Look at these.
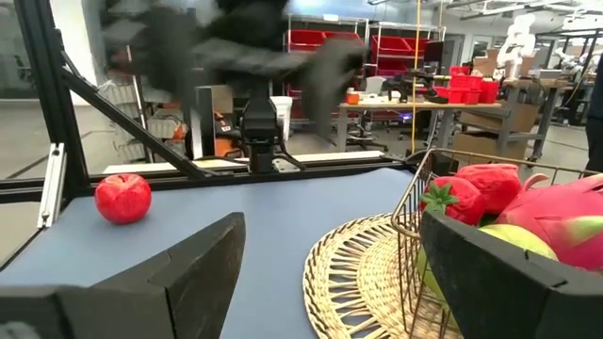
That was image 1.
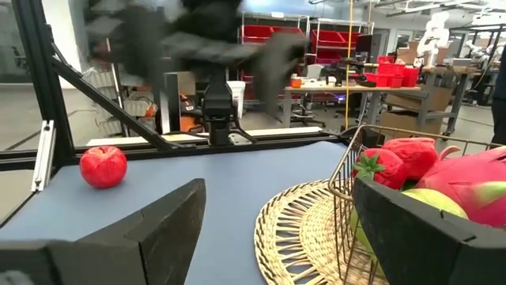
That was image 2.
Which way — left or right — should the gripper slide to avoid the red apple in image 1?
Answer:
right
